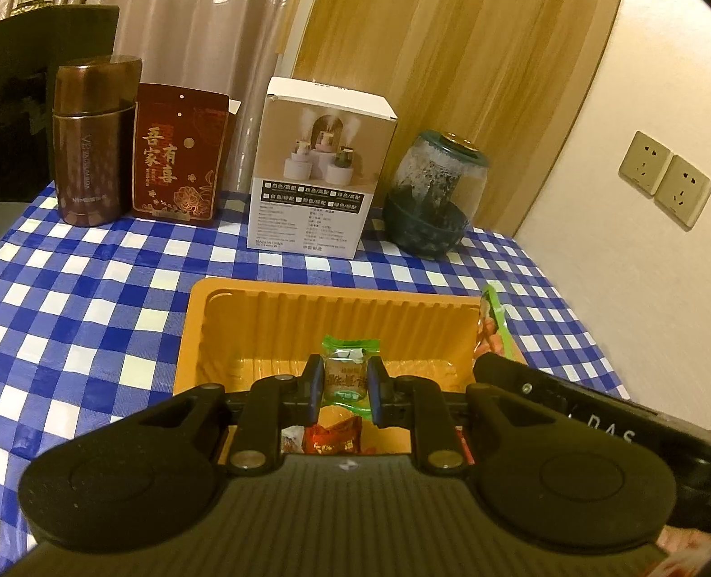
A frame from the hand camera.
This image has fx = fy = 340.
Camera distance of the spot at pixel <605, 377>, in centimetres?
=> 39.5 centimetres
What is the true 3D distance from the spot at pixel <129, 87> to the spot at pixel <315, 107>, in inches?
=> 8.5 inches
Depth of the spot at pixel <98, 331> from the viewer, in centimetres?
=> 22.7 centimetres
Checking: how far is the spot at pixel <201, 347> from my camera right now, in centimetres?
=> 20.0 centimetres
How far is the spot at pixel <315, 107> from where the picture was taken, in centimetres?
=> 28.4 centimetres
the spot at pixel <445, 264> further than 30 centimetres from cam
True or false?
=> true
